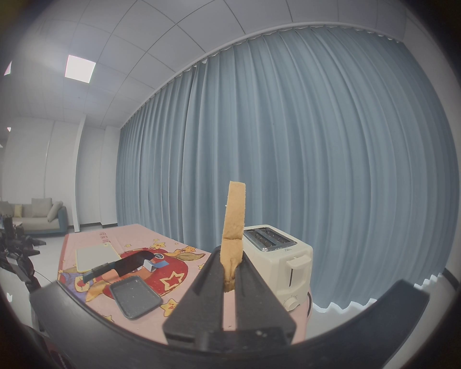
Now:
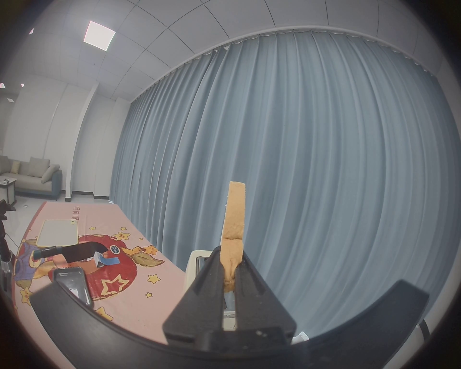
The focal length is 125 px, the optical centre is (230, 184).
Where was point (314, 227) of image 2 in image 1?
[317, 202]
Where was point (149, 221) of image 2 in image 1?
[167, 235]
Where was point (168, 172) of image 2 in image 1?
[177, 185]
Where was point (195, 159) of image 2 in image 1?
[201, 168]
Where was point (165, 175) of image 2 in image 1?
[175, 189]
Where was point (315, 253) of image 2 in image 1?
[323, 224]
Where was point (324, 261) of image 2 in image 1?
[333, 228]
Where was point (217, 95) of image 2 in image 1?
[208, 107]
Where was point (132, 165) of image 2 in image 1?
[137, 187]
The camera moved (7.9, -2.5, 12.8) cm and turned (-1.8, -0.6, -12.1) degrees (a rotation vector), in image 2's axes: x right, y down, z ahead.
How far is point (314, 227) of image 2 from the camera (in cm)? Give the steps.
In image 1: (317, 202)
Lens distortion: too large to triangulate
Depth ≈ 60.2 cm
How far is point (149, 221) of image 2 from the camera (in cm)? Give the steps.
In image 1: (167, 235)
Lens distortion: too large to triangulate
Depth ≈ 134.0 cm
